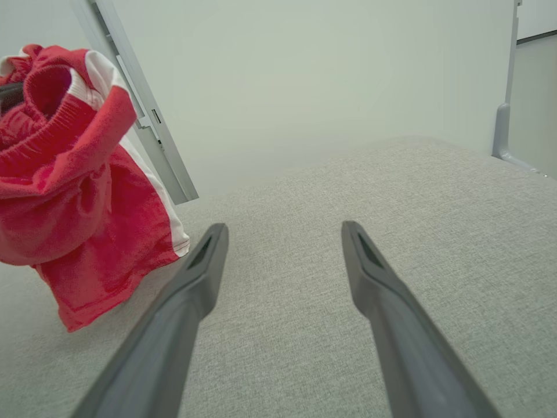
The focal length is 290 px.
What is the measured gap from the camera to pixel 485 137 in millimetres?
892

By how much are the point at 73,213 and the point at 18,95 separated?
106 millimetres

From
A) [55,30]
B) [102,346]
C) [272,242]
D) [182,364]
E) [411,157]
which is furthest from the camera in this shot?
[55,30]

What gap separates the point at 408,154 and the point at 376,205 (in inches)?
6.38

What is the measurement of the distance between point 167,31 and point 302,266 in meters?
0.634

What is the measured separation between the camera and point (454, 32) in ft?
2.398

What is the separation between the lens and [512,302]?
208mm

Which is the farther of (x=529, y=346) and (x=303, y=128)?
(x=303, y=128)

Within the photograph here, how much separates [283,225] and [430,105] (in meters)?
0.702

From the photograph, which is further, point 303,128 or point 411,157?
point 303,128

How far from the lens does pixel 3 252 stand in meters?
0.189

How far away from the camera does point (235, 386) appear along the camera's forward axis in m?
0.207

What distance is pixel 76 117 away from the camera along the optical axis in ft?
0.638

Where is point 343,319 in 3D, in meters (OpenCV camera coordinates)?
(0.052, 0.088, 0.231)

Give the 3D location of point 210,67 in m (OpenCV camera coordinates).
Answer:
(-0.161, -0.337, 0.680)

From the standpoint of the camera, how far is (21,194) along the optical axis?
168mm

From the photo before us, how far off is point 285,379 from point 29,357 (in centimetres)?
26.1

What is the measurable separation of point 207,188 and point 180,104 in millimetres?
234

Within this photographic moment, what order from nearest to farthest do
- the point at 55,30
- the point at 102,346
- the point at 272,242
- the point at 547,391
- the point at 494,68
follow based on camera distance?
the point at 547,391 < the point at 102,346 < the point at 272,242 < the point at 55,30 < the point at 494,68

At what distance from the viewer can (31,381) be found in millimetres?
245

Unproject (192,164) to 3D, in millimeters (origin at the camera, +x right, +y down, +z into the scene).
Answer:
(-233, -120, 781)

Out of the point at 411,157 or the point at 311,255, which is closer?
the point at 311,255

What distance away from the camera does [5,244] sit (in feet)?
0.605
